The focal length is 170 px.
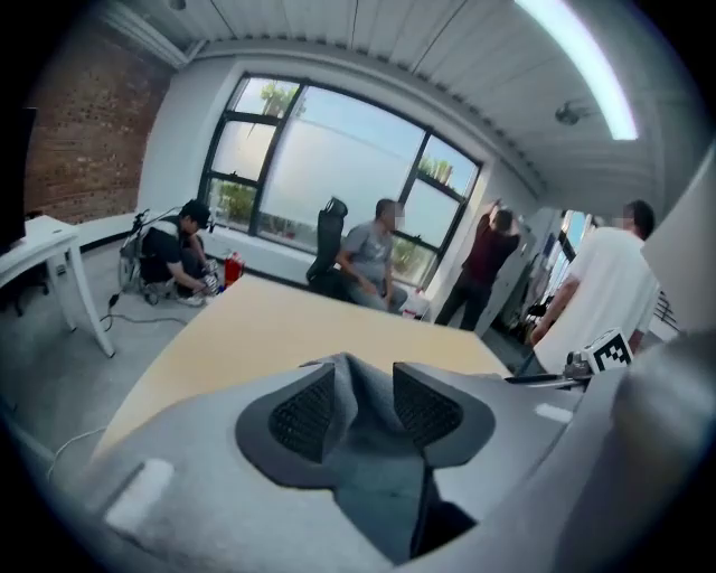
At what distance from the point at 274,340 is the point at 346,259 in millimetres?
1002

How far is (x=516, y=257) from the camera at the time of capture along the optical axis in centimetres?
164.1

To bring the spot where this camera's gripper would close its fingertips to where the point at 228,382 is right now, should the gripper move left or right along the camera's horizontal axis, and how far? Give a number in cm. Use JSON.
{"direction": "left", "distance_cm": 20.7}

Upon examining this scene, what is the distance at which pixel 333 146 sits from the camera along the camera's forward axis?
166.0 centimetres

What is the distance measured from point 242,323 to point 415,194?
7.414 ft

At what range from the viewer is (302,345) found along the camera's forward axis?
0.328m

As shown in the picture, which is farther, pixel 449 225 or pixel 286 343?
pixel 449 225

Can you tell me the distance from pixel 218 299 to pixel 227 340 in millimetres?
139

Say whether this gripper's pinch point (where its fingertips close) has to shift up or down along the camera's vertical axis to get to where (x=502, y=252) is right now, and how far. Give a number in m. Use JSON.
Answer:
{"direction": "up", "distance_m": 0.304}

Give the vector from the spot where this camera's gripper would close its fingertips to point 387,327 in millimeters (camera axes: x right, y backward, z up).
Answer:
(76, -402, -89)

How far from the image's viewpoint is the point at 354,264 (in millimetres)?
1320

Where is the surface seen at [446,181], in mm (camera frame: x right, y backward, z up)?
(1160, -1933, 1348)

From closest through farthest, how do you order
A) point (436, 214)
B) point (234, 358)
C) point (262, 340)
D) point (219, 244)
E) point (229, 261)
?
point (234, 358), point (262, 340), point (229, 261), point (219, 244), point (436, 214)

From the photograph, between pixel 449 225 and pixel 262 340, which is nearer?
pixel 262 340

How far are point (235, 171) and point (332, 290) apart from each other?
1.959 meters

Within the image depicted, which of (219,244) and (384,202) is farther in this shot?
(219,244)

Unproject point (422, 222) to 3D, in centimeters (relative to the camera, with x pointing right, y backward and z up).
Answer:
(82.6, -212.1, 80.2)

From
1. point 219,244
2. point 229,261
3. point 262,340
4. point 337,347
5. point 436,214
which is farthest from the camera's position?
point 436,214

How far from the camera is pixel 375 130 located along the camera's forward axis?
162.3 centimetres

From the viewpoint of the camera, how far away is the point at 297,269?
74.32 inches

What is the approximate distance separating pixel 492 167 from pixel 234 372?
2883 millimetres

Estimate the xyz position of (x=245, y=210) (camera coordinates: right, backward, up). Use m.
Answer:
(-1.458, -1.805, 0.900)

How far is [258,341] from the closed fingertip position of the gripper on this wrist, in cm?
27.9

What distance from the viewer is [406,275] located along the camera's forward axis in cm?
247.4

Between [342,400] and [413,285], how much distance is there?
2417mm

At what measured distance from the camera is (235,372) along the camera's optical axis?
0.214 m

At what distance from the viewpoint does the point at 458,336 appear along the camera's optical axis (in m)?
0.620
